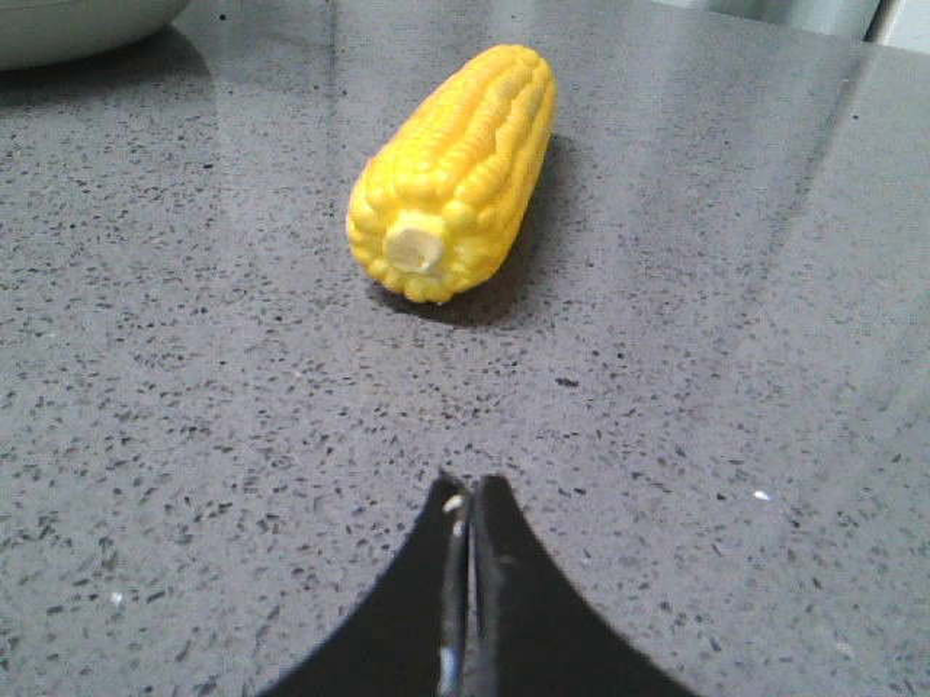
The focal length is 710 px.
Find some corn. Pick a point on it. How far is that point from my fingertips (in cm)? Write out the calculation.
Where the fingertips would meet: pixel (474, 526), depth ≈ 11.7 cm
Corn: pixel (458, 166), depth ≈ 19.4 cm
Ahead = object depth - fingertip depth = 19.4 - 11.7 = 7.7 cm
Right of the fingertips ≈ -0.4 cm
Down from the fingertips ≈ -7.7 cm
Distance = √(ahead² + right² + down²) = √(7.7² + (-0.4)² + (-7.7)²) = 10.9 cm
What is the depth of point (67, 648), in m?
0.128
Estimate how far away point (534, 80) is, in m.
0.270
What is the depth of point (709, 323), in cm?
23.3
